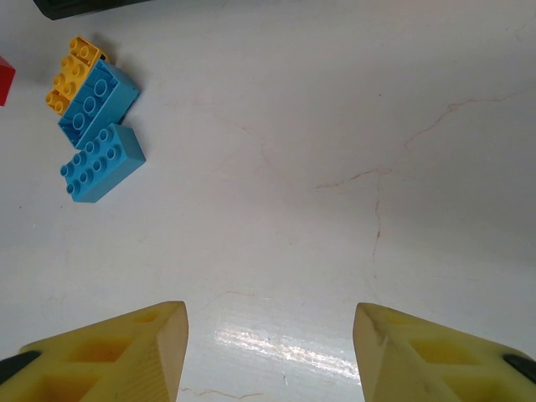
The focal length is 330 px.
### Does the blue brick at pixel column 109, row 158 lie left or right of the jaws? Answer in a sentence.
In the photo, the blue brick at pixel column 109, row 158 is found to the left of the gripper.

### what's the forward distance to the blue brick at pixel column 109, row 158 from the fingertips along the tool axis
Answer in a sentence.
Depth-wise, along the approach, the blue brick at pixel column 109, row 158 lies in front of the fingers by 156 mm.

